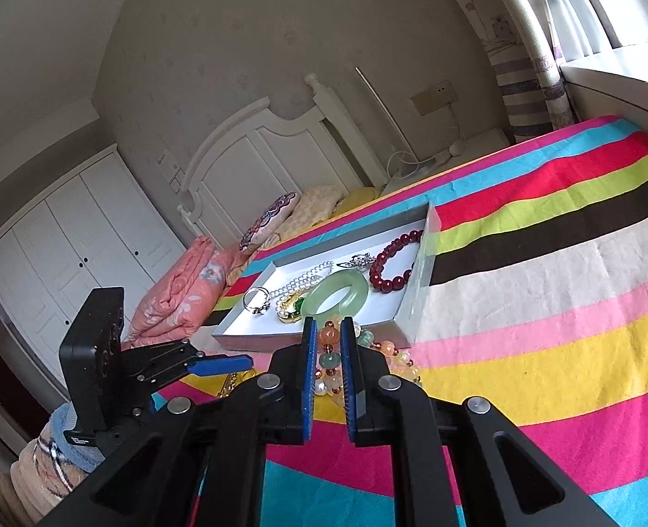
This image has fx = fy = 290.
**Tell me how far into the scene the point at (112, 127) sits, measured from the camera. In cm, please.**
Around 185.4cm

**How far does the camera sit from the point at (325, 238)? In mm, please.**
Around 522mm

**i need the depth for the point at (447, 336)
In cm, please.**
Around 18.3cm

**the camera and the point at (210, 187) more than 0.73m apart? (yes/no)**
Yes

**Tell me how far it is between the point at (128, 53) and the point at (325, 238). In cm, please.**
Around 218.5cm

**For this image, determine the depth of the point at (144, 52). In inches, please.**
Around 48.5in

